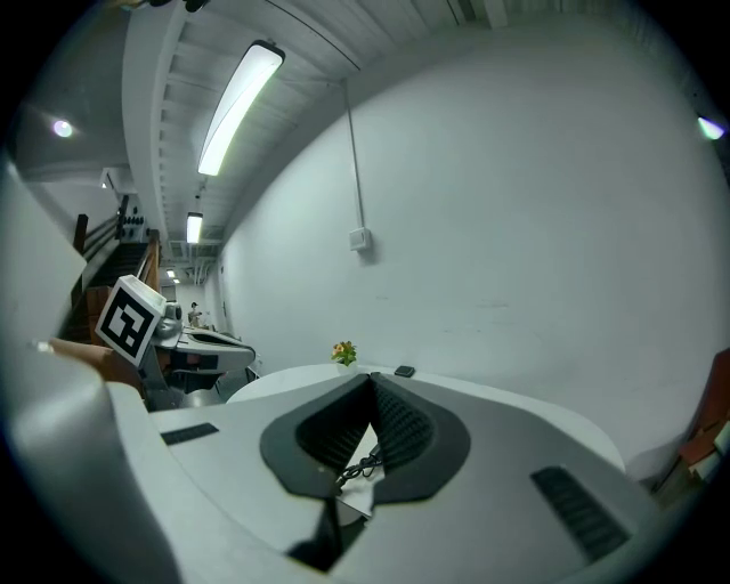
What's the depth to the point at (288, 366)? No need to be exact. about 132 cm
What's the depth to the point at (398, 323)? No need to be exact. about 69 cm
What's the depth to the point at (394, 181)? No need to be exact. about 65 cm
